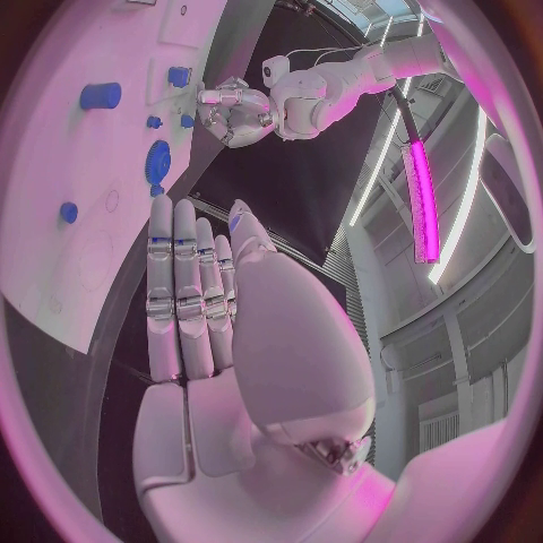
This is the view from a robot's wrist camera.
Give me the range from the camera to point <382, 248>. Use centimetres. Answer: Maybe 239.1 centimetres.
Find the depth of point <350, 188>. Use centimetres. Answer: Depth: 115.5 centimetres.
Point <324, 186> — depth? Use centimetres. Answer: Looks like 113.7 centimetres.
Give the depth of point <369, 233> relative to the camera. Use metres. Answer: Roughly 2.670 metres from the viewpoint.
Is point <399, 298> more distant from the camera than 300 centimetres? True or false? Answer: False
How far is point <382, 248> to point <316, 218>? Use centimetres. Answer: That's roughly 211.5 centimetres.
